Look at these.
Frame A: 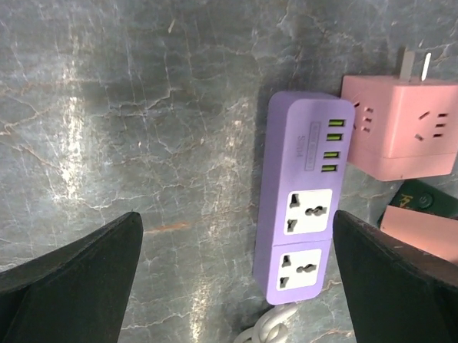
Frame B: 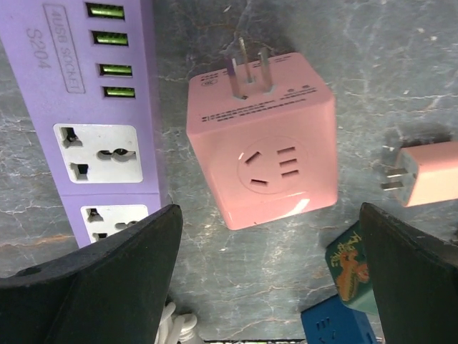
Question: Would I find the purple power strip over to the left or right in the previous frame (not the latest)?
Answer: right

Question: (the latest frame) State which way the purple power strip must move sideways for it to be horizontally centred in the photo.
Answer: right

